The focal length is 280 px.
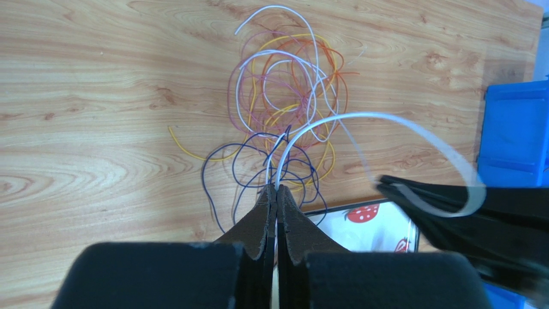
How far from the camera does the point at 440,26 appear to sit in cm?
49.7

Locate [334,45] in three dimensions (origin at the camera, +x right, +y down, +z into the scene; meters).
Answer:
(0.082, -0.164, 0.406)

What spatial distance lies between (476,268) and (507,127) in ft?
1.583

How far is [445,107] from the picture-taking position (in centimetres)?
53.5

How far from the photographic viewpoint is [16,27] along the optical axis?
25.5cm

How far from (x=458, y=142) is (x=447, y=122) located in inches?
2.24

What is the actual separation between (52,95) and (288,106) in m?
0.264

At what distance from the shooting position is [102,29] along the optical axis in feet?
0.926

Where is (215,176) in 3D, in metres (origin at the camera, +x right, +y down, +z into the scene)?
(-0.080, 0.024, 0.357)

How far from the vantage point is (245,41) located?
0.348 m

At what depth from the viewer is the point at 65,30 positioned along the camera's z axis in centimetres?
27.0

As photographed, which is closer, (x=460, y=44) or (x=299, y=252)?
(x=299, y=252)

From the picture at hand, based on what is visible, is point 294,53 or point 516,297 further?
point 516,297

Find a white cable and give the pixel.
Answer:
(361,114)

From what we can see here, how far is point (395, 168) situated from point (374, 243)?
0.140 metres

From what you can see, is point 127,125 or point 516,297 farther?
point 516,297

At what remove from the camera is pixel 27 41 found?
0.259 metres

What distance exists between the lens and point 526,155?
522 millimetres
